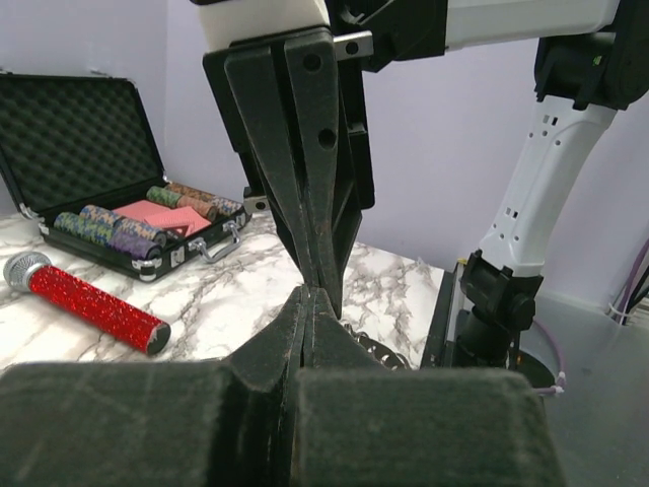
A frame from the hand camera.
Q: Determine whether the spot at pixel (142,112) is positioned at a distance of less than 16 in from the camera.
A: no
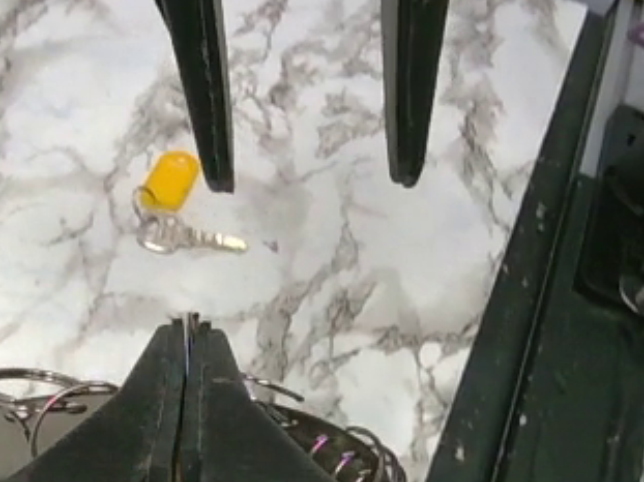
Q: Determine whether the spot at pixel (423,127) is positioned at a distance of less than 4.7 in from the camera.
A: no
